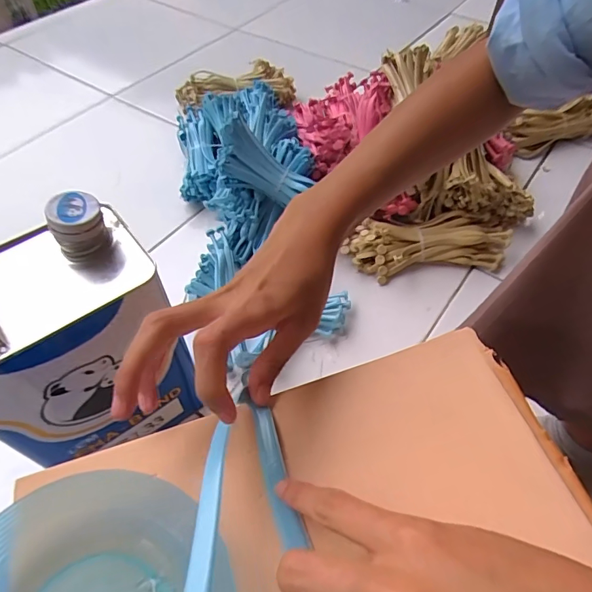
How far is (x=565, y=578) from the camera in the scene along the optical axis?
0.15 metres

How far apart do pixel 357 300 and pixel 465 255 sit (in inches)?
6.78

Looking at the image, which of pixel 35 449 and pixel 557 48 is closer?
pixel 557 48

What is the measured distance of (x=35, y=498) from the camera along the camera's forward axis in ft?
0.70

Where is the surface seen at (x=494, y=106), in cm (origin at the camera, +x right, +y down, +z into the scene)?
(14.1, -13.5, 31.7)

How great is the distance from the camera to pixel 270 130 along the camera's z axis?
2.219ft

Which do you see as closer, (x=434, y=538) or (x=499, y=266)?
(x=434, y=538)

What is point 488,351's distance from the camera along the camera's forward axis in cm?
27.4

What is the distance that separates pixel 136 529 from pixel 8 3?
5.027ft

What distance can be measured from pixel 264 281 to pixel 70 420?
0.25 meters

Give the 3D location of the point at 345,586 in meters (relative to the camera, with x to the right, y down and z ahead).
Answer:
(0.018, 0.103, 0.158)

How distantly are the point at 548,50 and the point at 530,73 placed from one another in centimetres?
2.4

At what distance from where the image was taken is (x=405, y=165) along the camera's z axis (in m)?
0.30

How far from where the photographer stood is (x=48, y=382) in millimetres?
331

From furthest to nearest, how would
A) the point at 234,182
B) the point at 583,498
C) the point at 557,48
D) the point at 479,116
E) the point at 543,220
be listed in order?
the point at 543,220 → the point at 234,182 → the point at 479,116 → the point at 557,48 → the point at 583,498

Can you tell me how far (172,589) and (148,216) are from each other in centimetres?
92.7

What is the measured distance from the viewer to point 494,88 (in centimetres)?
31.2

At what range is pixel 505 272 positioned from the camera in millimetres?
624

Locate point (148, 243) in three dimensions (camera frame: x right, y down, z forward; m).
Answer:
(-0.357, -0.128, 1.084)

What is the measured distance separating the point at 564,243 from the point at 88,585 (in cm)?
30.7

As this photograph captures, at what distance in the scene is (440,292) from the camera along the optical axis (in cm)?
62.0

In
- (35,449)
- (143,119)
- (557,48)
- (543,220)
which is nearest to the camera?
(557,48)
